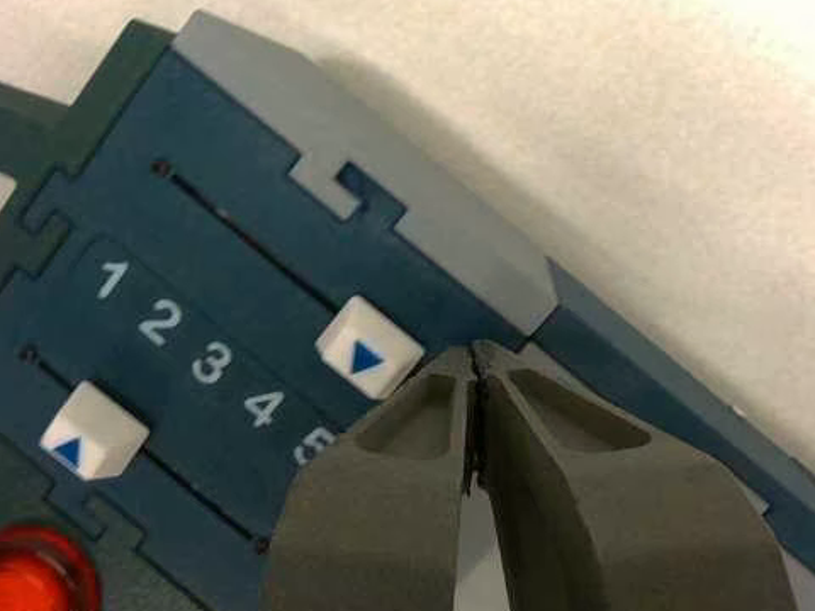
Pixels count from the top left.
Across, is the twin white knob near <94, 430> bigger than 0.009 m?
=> yep
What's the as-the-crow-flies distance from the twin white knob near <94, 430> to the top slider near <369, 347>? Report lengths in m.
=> approx. 0.064 m
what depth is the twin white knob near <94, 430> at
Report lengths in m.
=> approx. 0.153 m
